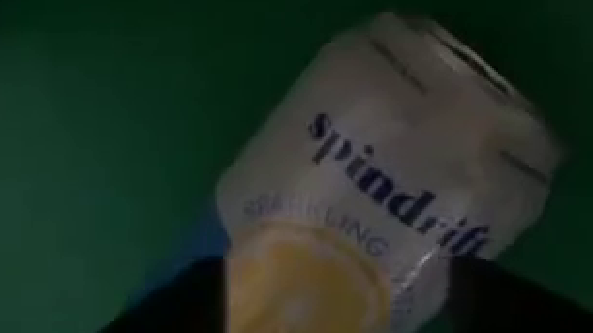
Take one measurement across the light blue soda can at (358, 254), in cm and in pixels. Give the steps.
Actual size ≈ 6.1 cm
Edges: (251, 139), (423, 323)
Apparent size = √((423 − 251)² + (323 − 139)²) = 252 px
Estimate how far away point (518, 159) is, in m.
0.13
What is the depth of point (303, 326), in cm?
14.9
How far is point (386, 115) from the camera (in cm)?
13.6
